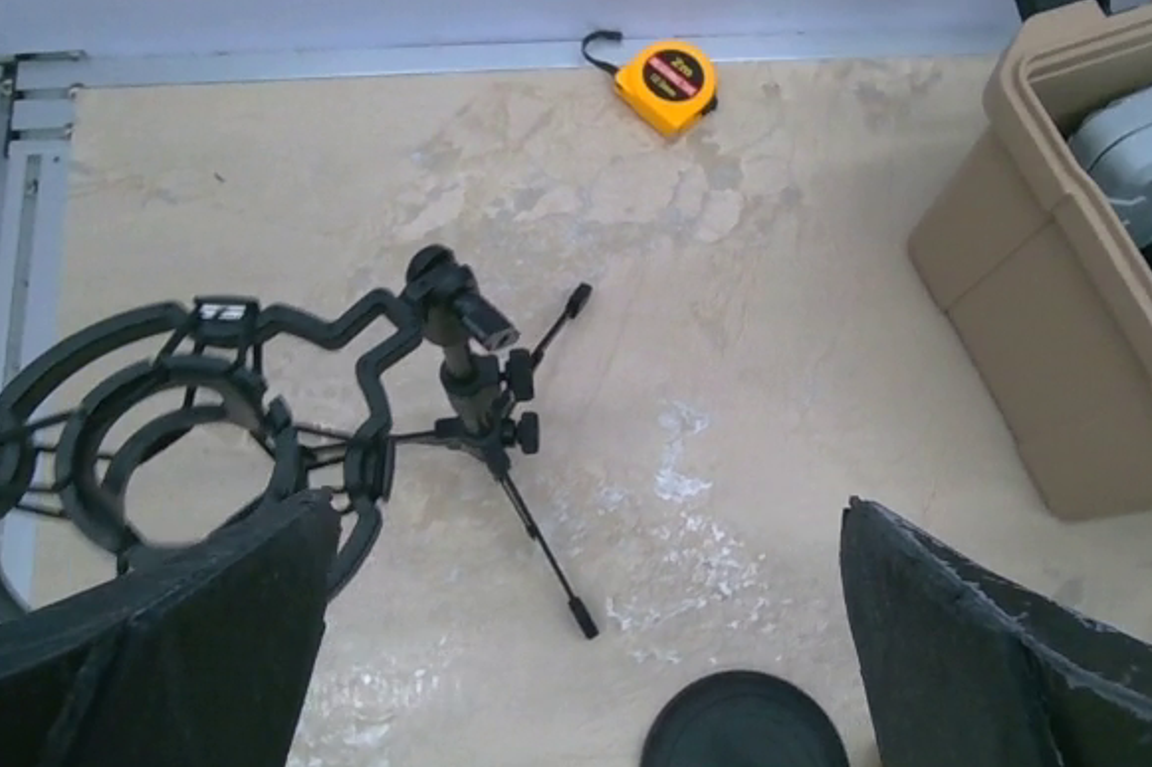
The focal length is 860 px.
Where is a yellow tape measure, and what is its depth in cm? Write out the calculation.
Pixel: (667, 80)
Edges: (623, 100), (681, 42)
Apparent span = sqrt((681 - 623)^2 + (100 - 42)^2) = 82 px
Real span: about 5.6 cm
Distance from the camera = focal length * real span / apparent span = 860 * 5.6 / 82 = 58.7 cm
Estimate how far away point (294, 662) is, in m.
0.13
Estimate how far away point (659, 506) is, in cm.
48.4
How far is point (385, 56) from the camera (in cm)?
55.9
